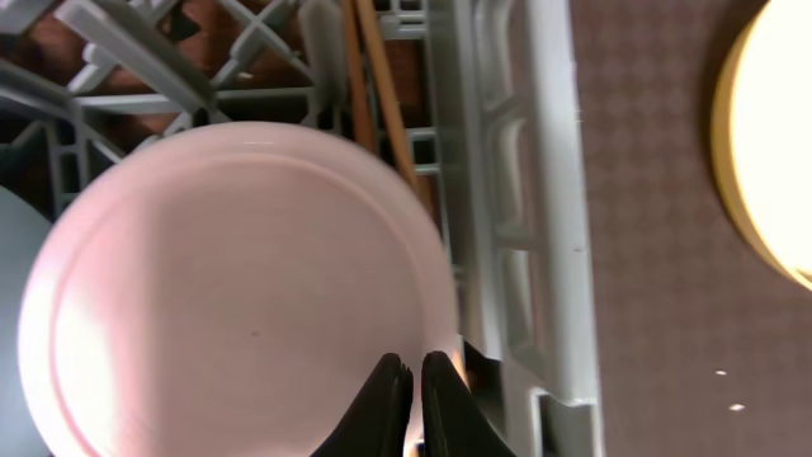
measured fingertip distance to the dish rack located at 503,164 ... 3 inches.
